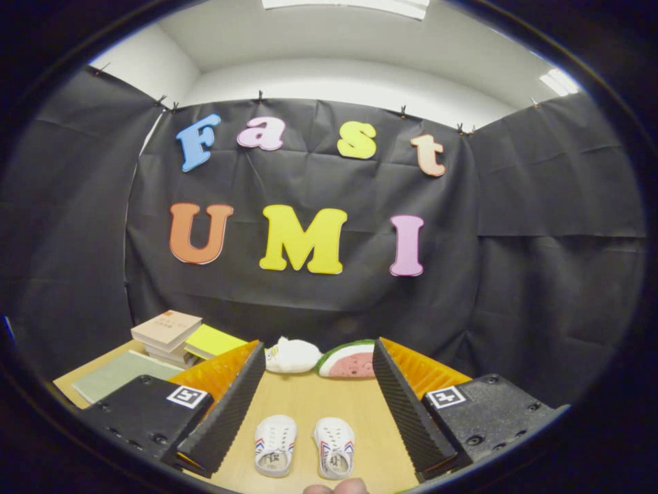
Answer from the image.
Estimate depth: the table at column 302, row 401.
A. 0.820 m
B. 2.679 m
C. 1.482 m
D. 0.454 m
D
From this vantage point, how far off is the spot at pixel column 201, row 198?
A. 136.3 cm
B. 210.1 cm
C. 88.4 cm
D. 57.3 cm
C
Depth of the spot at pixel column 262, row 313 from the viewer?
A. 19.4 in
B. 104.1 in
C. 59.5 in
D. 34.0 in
D
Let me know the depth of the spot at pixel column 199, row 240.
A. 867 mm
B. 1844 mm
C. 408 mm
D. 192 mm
A
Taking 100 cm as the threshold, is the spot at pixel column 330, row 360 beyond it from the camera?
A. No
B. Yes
A
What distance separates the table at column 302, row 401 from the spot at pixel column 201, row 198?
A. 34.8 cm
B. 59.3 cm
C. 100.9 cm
C
